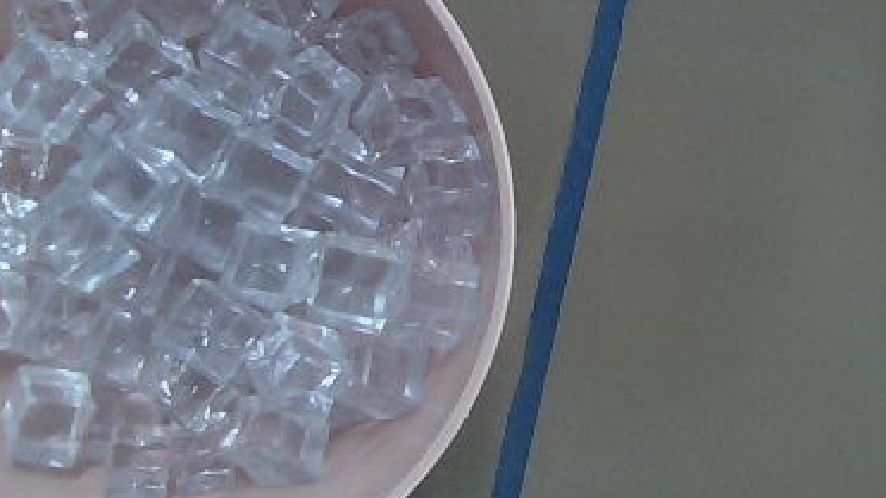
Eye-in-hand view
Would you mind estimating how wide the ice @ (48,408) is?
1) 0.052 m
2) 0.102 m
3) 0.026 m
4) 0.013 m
3
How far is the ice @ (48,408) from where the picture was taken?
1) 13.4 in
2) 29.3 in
1
